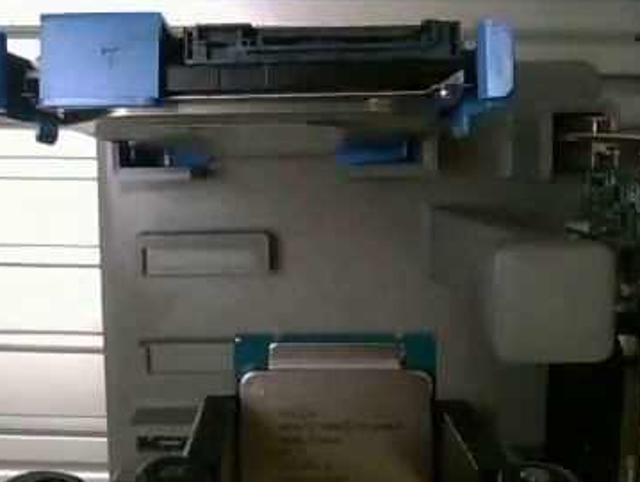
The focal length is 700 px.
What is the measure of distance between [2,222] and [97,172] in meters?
0.051

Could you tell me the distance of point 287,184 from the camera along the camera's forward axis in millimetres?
303

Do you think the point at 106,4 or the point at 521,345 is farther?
the point at 106,4

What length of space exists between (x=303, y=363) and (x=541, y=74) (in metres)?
0.214

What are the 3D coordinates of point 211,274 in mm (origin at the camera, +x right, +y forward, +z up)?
(-47, 298, -14)

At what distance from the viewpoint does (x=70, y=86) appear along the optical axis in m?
0.146

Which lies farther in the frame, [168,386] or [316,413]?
[168,386]

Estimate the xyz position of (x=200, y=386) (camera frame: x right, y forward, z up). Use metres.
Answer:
(-0.052, 0.307, -0.063)

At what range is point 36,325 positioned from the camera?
0.313 metres

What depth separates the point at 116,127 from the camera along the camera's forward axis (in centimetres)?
17.9

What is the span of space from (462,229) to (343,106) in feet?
0.305

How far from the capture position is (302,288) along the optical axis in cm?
30.8

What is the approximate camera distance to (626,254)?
0.825ft

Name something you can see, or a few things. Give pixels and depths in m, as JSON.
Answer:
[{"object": "fixture", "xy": [188, 195], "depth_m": 0.302}, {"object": "white block", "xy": [548, 293], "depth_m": 0.170}]

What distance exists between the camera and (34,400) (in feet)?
1.039

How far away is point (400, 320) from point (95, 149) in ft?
0.506

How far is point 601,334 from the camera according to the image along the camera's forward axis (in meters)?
0.171

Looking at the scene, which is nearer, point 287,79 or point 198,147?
point 287,79
